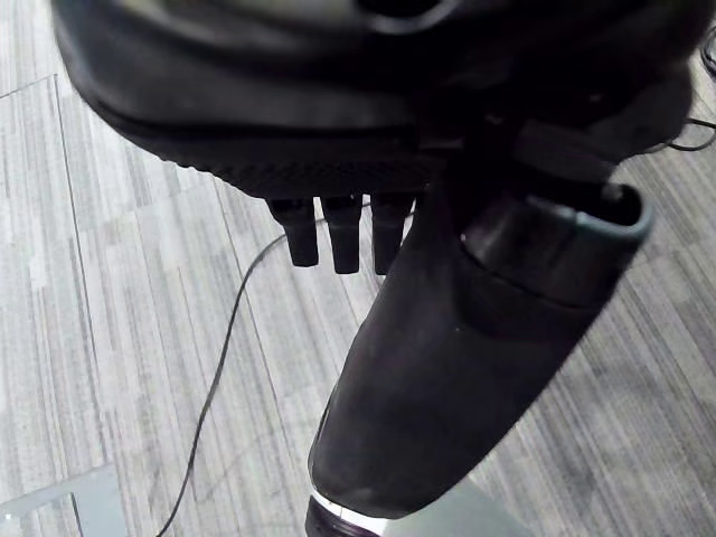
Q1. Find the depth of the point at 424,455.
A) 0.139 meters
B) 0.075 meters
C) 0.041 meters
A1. A) 0.139 meters

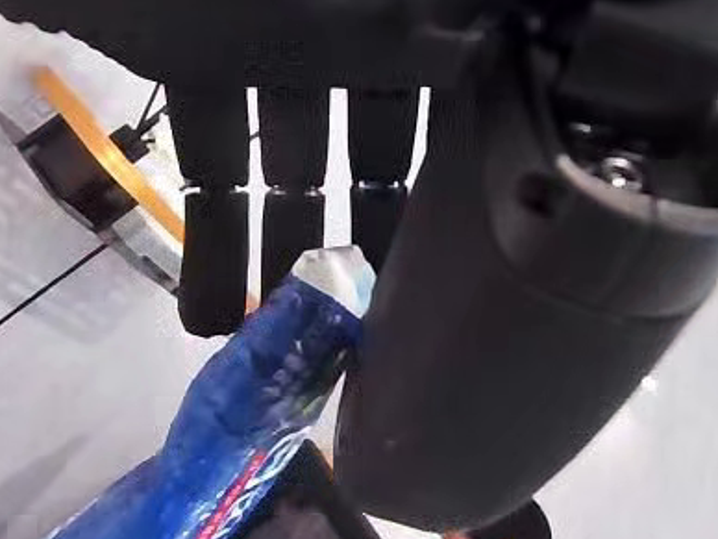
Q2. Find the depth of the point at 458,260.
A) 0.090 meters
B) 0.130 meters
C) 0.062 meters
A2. C) 0.062 meters

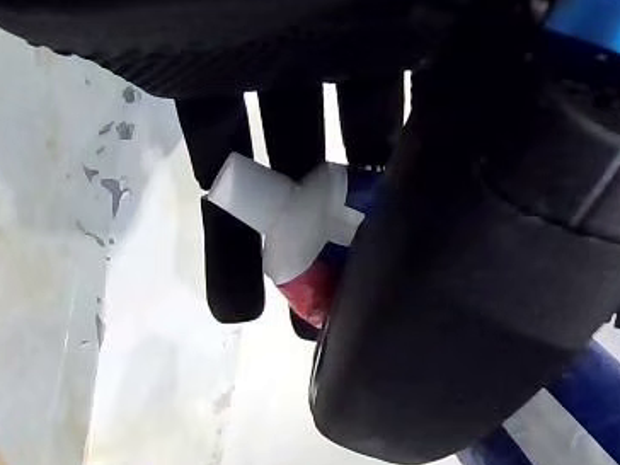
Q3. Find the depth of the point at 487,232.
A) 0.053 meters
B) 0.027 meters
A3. A) 0.053 meters

